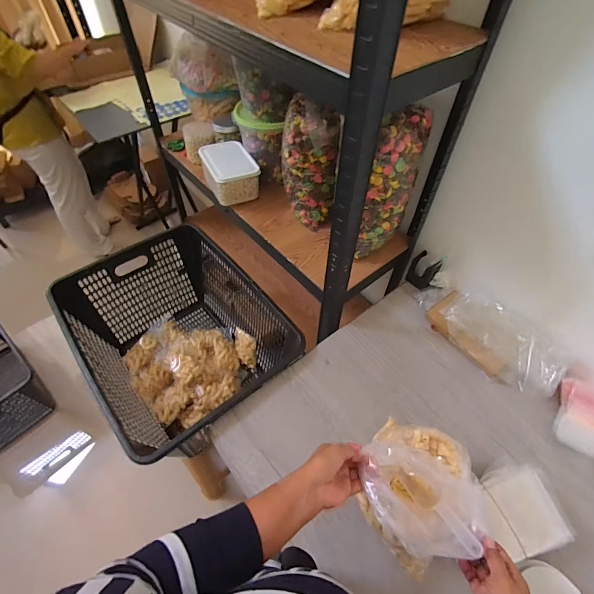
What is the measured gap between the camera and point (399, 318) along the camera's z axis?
861mm

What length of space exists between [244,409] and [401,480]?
0.341 m

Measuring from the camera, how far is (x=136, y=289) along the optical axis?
42.09 inches

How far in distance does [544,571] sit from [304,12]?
3.328 feet

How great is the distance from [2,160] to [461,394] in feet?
8.616

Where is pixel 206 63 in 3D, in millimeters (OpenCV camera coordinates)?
(-250, -646, 947)

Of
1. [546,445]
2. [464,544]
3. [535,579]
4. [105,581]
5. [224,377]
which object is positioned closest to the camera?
[105,581]

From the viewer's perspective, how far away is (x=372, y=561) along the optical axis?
0.580m

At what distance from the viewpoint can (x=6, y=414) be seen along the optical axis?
1.292m

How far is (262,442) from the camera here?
70.2 centimetres

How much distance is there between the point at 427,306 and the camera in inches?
34.35

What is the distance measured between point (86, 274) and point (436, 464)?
94.1 centimetres

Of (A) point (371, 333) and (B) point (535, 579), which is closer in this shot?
(B) point (535, 579)

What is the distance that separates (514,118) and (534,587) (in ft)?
2.720

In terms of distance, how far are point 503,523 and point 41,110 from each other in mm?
1942

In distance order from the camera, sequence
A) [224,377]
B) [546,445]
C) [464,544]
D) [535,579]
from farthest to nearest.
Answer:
[224,377] > [546,445] > [535,579] > [464,544]

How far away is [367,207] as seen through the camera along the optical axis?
0.733m

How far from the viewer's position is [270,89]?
33.44 inches

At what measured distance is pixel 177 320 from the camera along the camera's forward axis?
1.167 m

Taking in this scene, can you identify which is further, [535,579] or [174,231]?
[174,231]

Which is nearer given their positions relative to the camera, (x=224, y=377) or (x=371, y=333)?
(x=371, y=333)

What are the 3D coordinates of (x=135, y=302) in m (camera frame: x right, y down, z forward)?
(-0.518, 0.019, 1.099)

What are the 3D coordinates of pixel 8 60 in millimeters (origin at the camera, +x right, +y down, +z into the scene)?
(-946, -776, 1124)
